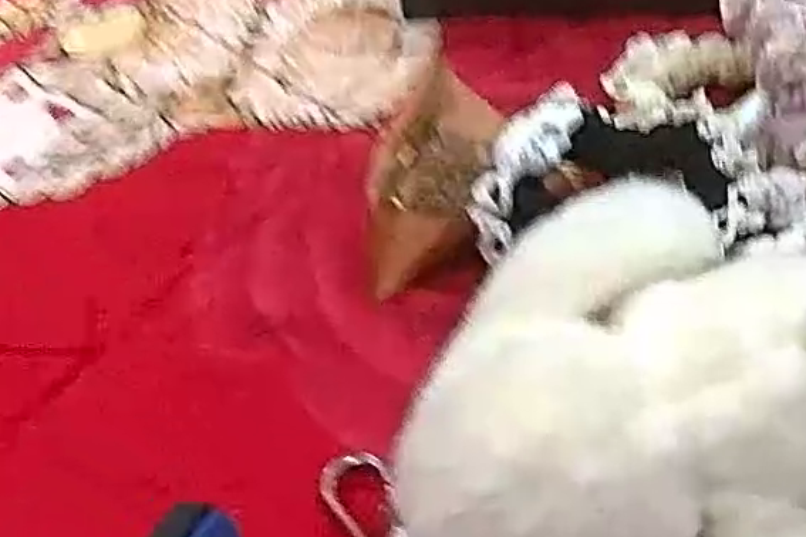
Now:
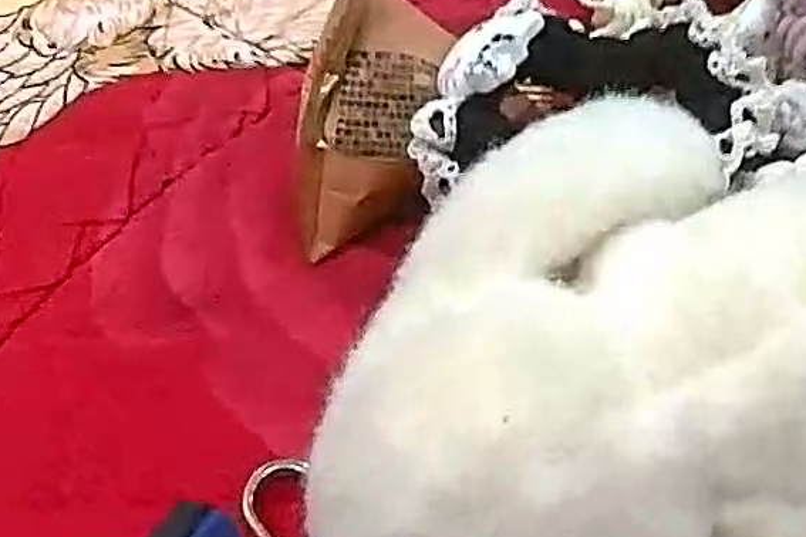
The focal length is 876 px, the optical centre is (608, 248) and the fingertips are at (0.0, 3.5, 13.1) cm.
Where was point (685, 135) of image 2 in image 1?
[692, 215]
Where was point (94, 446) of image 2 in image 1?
[189, 440]
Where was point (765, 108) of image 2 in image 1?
[755, 193]
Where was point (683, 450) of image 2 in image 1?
[682, 452]
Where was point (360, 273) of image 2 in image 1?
[421, 310]
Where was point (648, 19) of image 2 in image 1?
[664, 111]
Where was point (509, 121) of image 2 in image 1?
[550, 193]
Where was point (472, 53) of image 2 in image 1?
[524, 138]
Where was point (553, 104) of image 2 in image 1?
[584, 180]
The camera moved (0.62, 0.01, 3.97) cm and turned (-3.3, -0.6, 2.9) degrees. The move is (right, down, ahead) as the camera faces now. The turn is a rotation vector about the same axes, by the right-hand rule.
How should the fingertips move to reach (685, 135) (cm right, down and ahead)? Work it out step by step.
Match in image 1: (692, 215)
Lens distortion: small
Corrected for the turn = (692, 215) rotated by (3.3, 0.6, -2.9) degrees = (699, 160)
Disparity in y = 160 − 135 = 25 px
Pixels from centre = 160 − 248 = -88 px
Depth = (focal length × move down − pixels from centre × move ahead) ÷ disparity = (876 × 0.01 − (-88) × 3.97) ÷ 25 = (8.76 − (-349.36)) ÷ 25 = 358.12 ÷ 25 = 14.3 cm
Right of the camera = (x − centre x) × depth ÷ focal length = (685 − 608) × 14.3 ÷ 876 = 1.3 cm
Down from the camera = (y − centre y) × depth ÷ focal length = (135 − 248) × 14.3 ÷ 876 = -1.8 cm
From the fingertips = (right, down, depth) − fingertips = (1.3, -1.8, 14.3) − (0.0, 3.5, 13.1) = (1.3, -5.3, 1.2) cm
Between the fingers? no
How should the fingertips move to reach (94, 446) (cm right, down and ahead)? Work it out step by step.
Match in image 1: (189, 440)
Lens distortion: too large to triangulate
Depth by eye ≈ 13.6 cm
Right of the camera ≈ -9.3 cm
Down from the camera ≈ 3.6 cm
From the fingertips = (right, down, depth) − fingertips = (-9.3, 3.6, 13.6) − (0.0, 3.5, 13.1) = (-9.3, 0.1, 0.5) cm
Between the fingers? no
